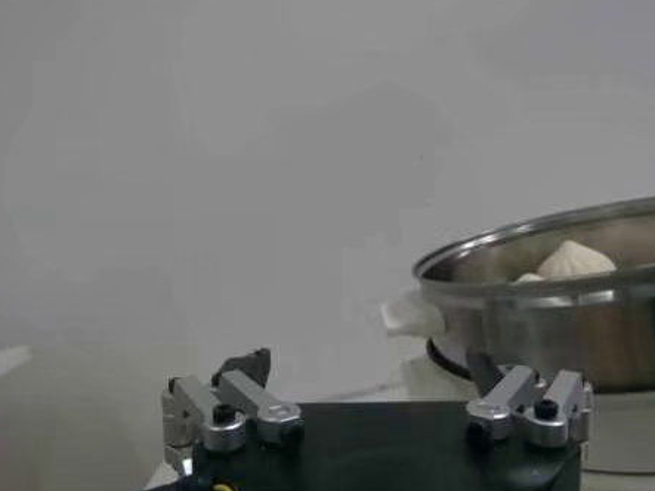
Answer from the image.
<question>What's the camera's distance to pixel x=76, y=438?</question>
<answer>The camera is 75.5 cm from pixel x=76, y=438.</answer>
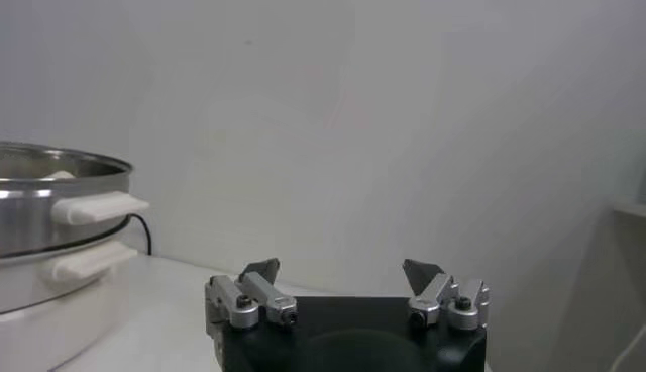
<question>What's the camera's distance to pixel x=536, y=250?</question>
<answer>The camera is 59.7 cm from pixel x=536, y=250.</answer>
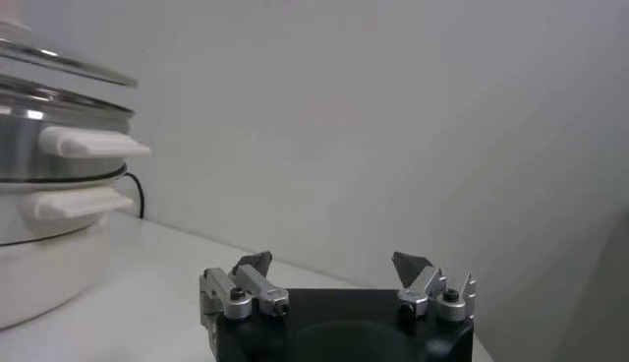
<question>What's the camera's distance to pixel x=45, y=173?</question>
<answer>The camera is 27.8 cm from pixel x=45, y=173.</answer>
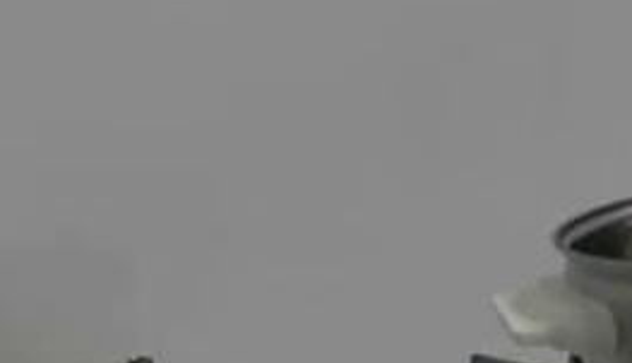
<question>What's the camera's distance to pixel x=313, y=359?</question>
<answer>The camera is 72.8 cm from pixel x=313, y=359.</answer>
